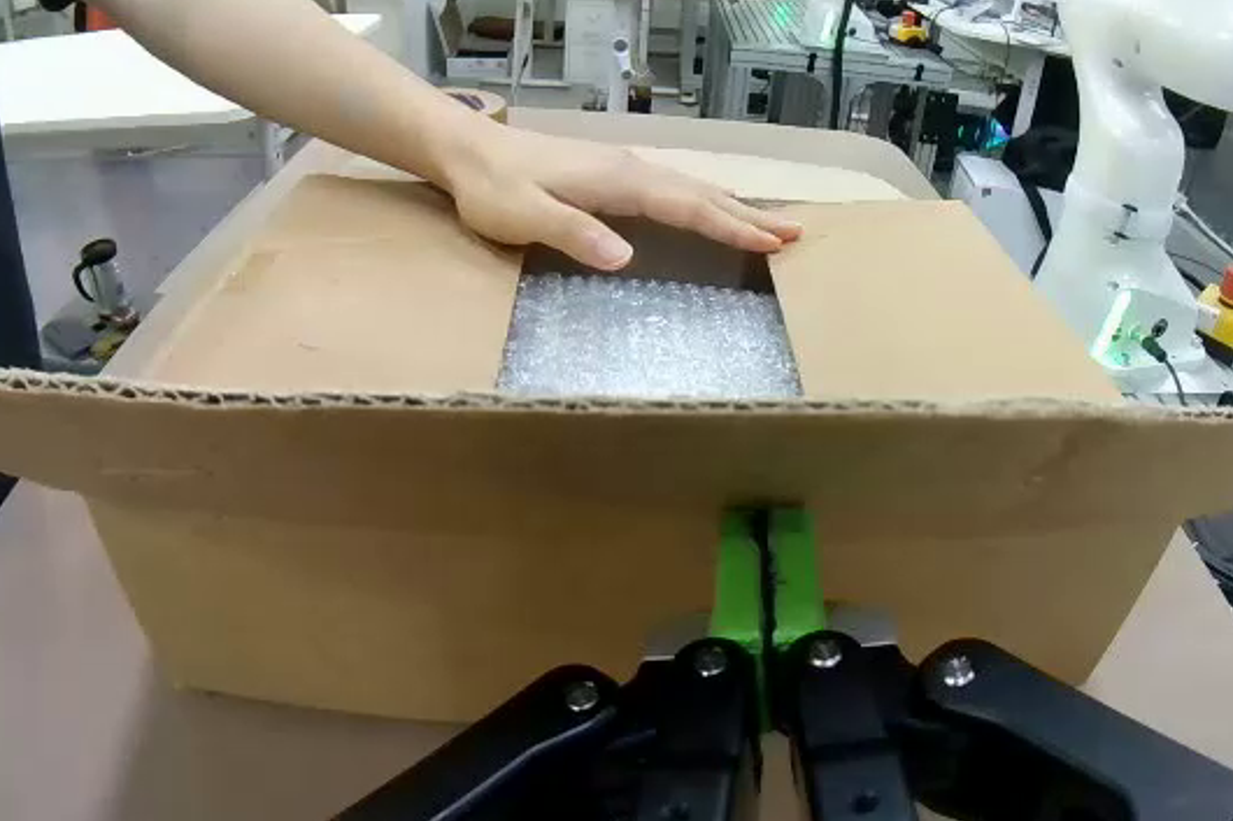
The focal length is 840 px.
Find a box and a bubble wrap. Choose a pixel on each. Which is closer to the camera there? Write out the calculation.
Box: at (343, 529), depth ≈ 19.5 cm
Bubble wrap: at (626, 338), depth ≈ 31.6 cm
Compare the depths: 19.5 < 31.6
Closer to the camera: box
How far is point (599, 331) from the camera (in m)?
0.318
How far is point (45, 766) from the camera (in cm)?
20.2
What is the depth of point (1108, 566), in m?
0.247
